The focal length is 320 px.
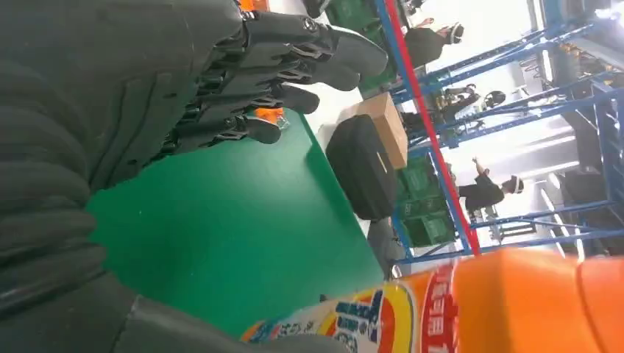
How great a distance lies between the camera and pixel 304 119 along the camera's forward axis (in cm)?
61.8

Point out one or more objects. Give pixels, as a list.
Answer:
- held bottle (471, 309)

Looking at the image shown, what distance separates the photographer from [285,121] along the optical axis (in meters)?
0.562
